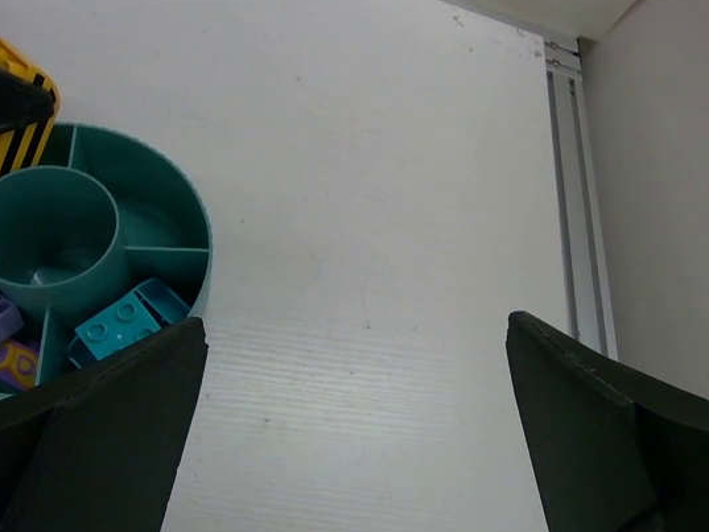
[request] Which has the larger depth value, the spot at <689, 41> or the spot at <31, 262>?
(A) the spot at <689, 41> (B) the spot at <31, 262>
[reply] (A)
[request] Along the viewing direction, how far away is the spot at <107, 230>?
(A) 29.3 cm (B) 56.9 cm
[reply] (A)
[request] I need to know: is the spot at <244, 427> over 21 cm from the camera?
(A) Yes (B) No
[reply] (A)
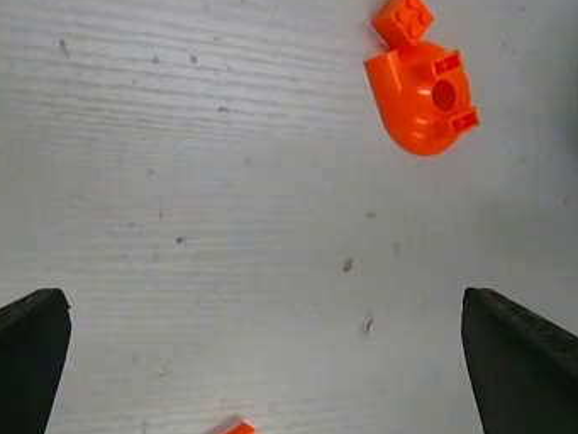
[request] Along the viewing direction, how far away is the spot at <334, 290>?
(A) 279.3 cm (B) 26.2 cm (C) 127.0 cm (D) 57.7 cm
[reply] (B)
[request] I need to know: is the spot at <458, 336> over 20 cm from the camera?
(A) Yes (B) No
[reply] (A)
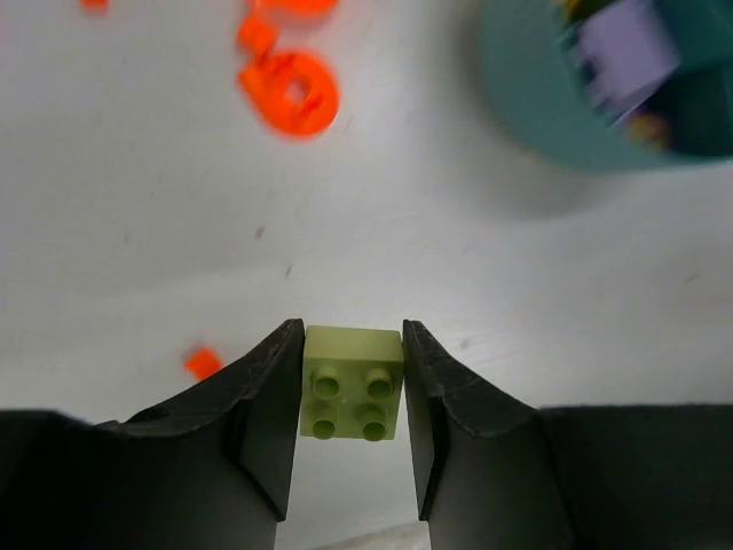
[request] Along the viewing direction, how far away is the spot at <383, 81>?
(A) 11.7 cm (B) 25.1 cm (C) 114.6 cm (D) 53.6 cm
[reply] (B)
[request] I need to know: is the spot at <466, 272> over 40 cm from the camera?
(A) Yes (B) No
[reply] (B)
